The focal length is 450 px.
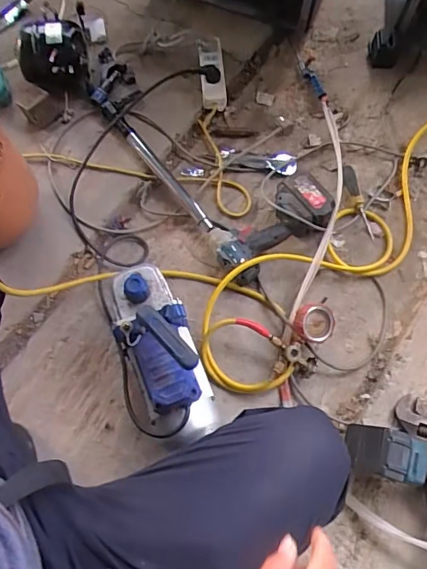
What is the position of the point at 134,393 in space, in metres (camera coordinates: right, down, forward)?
(-0.149, 0.204, 0.850)

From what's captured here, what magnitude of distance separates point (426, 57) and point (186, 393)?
1.04m

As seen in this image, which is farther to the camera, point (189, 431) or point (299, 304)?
point (299, 304)

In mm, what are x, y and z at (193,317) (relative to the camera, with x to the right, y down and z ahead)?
(-41, 69, 930)

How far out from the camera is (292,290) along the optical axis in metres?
0.94

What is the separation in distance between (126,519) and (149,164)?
0.74 meters

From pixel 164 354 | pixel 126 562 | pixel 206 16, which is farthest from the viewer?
pixel 206 16

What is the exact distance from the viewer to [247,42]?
1160mm

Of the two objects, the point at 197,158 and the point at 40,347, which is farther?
the point at 197,158

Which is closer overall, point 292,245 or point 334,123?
point 292,245

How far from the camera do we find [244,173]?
1.04m

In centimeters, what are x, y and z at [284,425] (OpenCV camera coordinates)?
(8.9, 17.6, 56.9)

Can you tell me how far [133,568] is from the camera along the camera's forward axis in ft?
1.51

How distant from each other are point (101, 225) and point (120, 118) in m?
0.26

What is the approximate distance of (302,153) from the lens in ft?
3.51

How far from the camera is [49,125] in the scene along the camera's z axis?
1.06 metres

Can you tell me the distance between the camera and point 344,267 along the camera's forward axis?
3.100 feet

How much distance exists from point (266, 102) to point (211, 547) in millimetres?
978

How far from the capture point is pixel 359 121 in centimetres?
109.6

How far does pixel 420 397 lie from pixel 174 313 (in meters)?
0.48

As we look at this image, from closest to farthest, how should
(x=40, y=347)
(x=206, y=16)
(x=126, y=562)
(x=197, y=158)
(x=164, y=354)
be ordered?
1. (x=126, y=562)
2. (x=164, y=354)
3. (x=40, y=347)
4. (x=197, y=158)
5. (x=206, y=16)

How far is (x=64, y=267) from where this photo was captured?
37.91 inches

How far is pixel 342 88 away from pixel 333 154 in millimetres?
224
